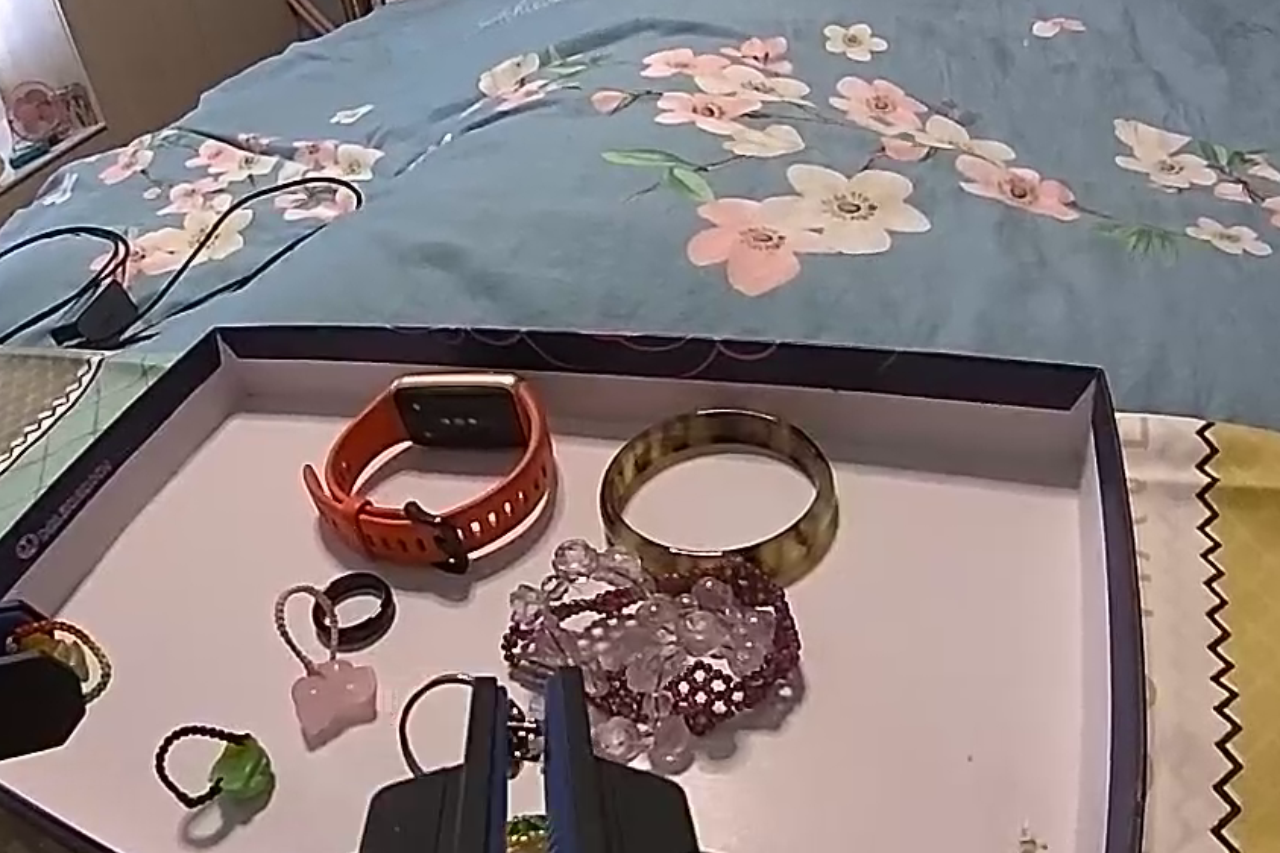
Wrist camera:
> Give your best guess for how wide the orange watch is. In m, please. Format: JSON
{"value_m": 0.068}
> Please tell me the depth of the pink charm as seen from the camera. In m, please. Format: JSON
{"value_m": 0.219}
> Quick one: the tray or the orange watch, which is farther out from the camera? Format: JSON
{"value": "orange watch"}
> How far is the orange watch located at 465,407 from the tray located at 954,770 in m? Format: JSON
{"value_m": 0.172}
